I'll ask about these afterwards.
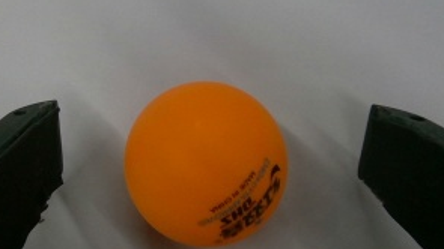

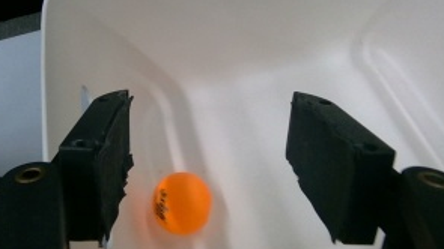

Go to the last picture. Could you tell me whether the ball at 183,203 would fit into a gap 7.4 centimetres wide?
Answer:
Yes
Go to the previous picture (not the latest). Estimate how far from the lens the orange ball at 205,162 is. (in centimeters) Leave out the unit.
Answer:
6.7
